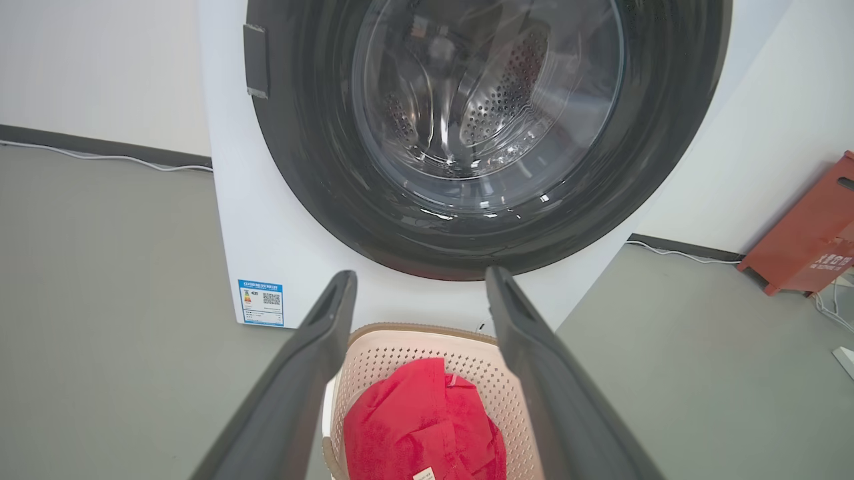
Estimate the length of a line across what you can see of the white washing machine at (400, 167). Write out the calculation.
Actual span: about 55.9 cm
Opposite edges: (213, 167), (674, 167)
Span in the image = 674 - 213 = 461 px
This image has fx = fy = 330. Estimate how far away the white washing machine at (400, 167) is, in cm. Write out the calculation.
Distance from the camera = focal length * actual span / span in the image = 330 * 55.9 / 461 = 40.0 cm
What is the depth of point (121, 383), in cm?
47.0
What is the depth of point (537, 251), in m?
0.462
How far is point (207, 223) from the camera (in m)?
0.786
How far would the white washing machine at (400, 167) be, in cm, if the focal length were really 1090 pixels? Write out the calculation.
Distance from the camera = focal length * actual span / span in the image = 1090 * 55.9 / 461 = 132.2 cm
